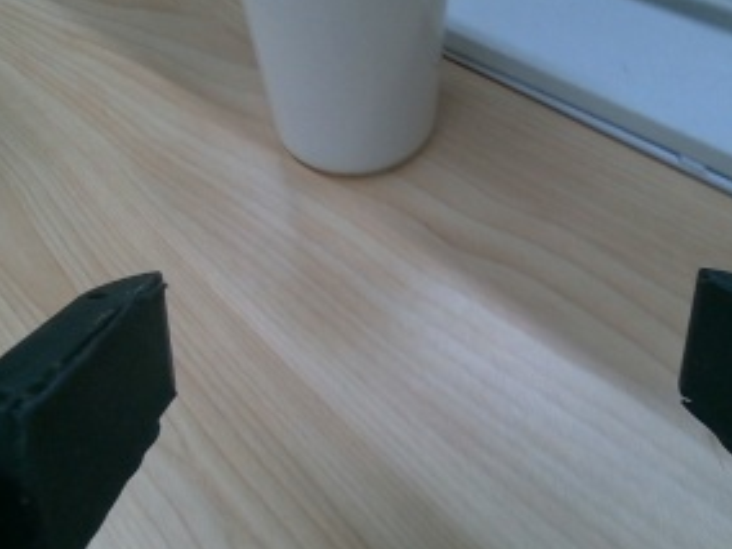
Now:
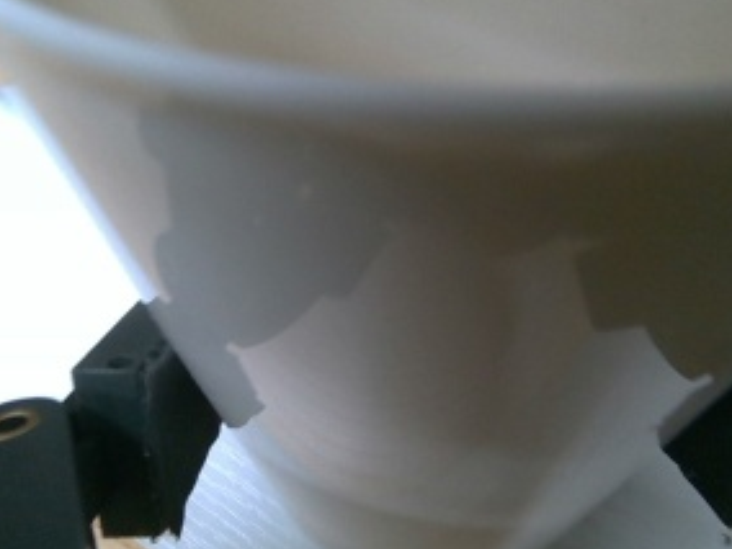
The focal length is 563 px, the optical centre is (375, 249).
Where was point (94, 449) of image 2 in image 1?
out of view
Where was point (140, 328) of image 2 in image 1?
out of view
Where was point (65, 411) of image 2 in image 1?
on the gripper
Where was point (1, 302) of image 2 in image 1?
out of view
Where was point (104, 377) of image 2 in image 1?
out of view
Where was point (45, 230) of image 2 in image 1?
out of view
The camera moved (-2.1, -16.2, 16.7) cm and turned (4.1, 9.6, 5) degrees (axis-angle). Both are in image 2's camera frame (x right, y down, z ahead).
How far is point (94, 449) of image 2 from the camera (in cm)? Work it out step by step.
Match in image 1: out of view, so can't triangulate
Depth by eye: about 6.7 cm
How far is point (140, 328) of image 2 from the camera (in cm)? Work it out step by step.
Match in image 1: out of view, so can't triangulate
Depth by eye: about 7.8 cm
